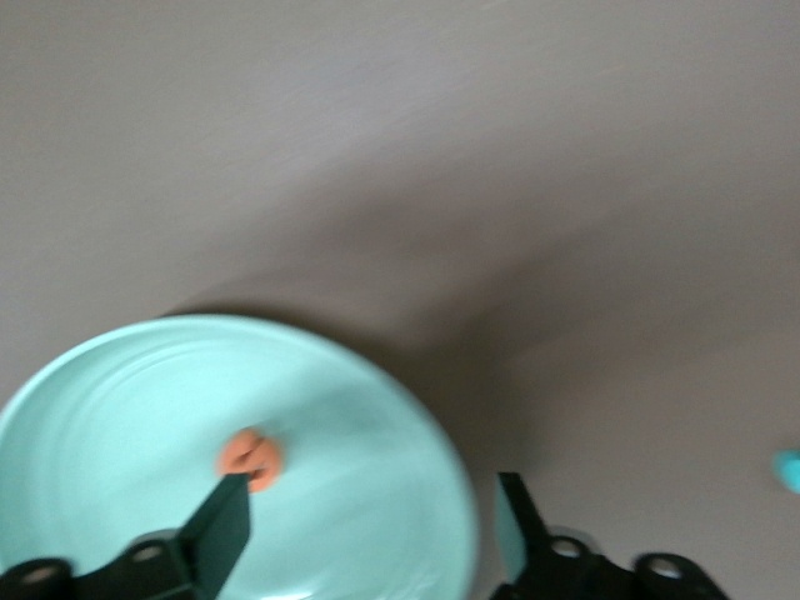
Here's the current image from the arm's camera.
| jaw alignment to the green plate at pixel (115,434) | left 0.107 m and up 0.007 m |
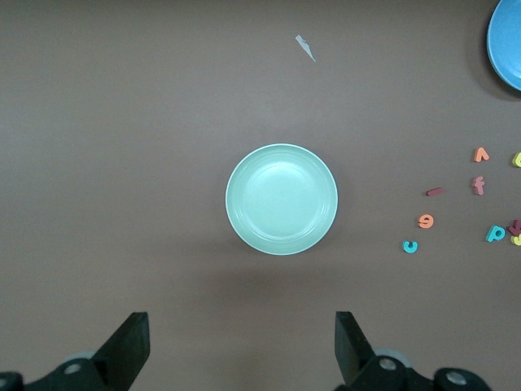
| jaw alignment to the green plate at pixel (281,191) | right 0.042 m and up 0.041 m |
